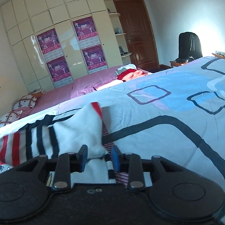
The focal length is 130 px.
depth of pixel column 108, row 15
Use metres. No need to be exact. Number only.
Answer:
2.1
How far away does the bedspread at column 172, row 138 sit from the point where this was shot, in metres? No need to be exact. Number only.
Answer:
0.2
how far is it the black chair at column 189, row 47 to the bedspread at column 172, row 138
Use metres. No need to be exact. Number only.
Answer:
2.5
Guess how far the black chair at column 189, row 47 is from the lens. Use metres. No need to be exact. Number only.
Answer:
1.9
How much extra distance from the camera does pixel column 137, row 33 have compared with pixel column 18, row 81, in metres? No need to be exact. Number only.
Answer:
0.8
